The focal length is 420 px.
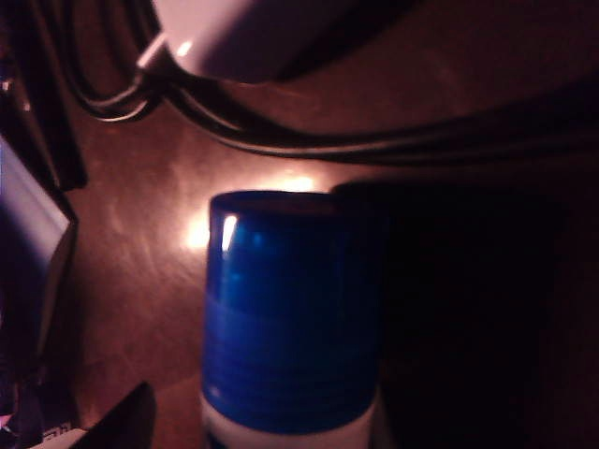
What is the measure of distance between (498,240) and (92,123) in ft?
0.56

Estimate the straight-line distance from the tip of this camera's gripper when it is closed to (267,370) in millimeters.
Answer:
22

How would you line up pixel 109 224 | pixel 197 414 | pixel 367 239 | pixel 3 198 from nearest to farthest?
pixel 367 239, pixel 197 414, pixel 109 224, pixel 3 198

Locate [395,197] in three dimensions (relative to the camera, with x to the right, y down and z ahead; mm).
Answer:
(21, -6, 99)

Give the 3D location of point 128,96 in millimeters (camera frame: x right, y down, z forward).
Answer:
(-62, -45, 151)

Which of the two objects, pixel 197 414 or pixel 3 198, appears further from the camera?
pixel 3 198

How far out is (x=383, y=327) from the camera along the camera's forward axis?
0.10 m

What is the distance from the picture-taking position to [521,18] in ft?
0.25

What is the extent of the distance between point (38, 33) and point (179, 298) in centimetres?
15.4

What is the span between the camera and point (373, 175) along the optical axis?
0.10 metres

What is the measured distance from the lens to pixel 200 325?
0.499 feet

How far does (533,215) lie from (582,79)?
0.03 meters

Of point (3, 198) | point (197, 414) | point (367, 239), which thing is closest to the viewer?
point (367, 239)

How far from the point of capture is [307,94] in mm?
110

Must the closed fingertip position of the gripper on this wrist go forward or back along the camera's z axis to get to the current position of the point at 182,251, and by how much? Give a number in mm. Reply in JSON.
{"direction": "forward", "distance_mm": 59}

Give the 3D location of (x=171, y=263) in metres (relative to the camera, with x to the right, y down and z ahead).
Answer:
(-0.050, 0.015, 0.160)

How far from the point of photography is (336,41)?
0.336ft

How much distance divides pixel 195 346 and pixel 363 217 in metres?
0.10

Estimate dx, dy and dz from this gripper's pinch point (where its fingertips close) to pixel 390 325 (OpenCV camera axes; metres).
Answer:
(0.030, -0.012, 0.008)

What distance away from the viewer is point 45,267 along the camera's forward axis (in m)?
0.22

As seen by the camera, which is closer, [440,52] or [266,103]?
[440,52]

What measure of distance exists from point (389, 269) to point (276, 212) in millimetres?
39

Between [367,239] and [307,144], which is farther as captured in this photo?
[307,144]

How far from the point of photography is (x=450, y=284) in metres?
0.09

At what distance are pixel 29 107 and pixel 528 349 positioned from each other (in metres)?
0.23

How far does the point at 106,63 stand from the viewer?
171mm

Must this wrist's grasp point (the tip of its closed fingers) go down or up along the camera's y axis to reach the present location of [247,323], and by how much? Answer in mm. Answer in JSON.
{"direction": "up", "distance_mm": 19}
